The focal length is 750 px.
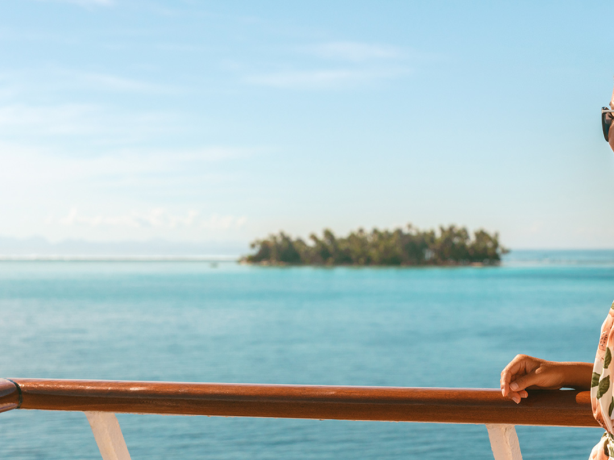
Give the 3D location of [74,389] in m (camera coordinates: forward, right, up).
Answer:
(1.57, -0.46, -0.32)

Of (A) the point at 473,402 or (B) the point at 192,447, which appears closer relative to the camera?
(A) the point at 473,402

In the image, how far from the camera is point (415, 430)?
22023mm

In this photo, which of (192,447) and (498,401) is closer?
(498,401)

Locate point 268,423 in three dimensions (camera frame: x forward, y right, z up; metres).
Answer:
(23.98, -1.17, -6.09)

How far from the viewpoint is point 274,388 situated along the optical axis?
1.45 metres

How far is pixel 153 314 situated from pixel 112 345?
627 inches

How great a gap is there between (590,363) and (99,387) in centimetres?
95

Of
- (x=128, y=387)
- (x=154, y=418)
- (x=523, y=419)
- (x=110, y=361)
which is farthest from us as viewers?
(x=110, y=361)

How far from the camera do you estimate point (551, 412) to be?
1.25m

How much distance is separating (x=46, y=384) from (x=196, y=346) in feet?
136

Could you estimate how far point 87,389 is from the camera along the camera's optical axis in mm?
1562

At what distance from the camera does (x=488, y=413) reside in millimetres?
1295

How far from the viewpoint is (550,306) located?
57533 millimetres

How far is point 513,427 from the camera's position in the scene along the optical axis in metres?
1.36

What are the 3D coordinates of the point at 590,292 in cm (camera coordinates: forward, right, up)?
(6849, 2672, -589)

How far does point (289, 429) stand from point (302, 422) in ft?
3.47

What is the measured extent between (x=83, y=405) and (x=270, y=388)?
0.39m

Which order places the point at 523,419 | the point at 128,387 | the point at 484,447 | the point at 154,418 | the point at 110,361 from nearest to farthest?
1. the point at 523,419
2. the point at 128,387
3. the point at 484,447
4. the point at 154,418
5. the point at 110,361

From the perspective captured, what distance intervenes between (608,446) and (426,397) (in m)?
0.33

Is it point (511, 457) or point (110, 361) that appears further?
point (110, 361)

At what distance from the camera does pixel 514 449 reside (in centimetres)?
136

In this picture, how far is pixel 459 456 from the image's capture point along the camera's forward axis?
18393 millimetres
